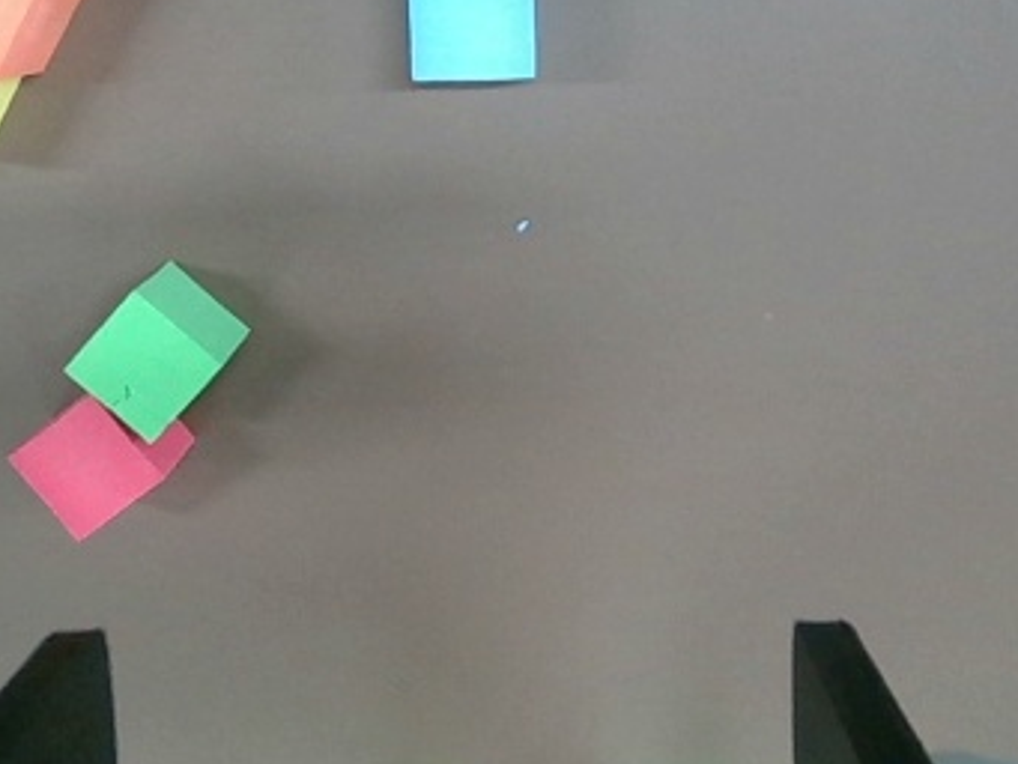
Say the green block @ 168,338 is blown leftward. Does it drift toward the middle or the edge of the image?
the edge

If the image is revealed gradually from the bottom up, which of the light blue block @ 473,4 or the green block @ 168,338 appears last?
the light blue block

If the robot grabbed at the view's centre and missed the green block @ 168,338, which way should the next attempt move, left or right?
left

